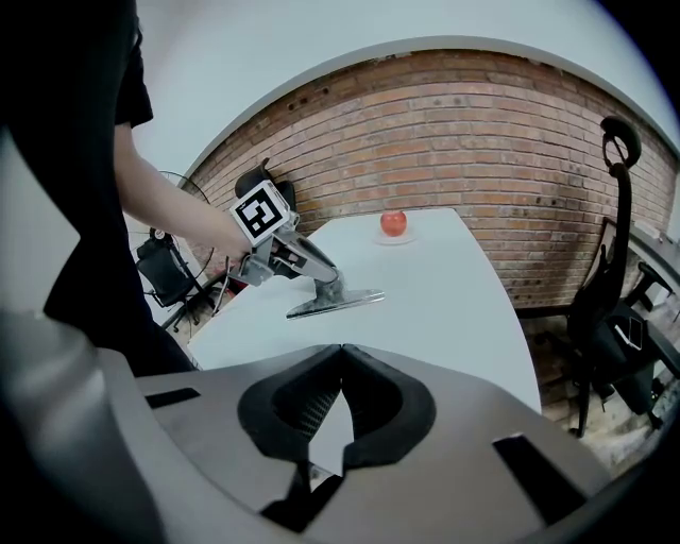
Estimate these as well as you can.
Along the viewing axis, the point at x=390, y=146 lies beyond the point at x=276, y=201 by thirty-nine centimetres.
Between the point at x=198, y=311 and the point at x=322, y=311, the one closer to the camera is the point at x=322, y=311.
Comparing how far the point at x=332, y=222 and the point at x=400, y=285 are from the camera, the farther is the point at x=332, y=222.
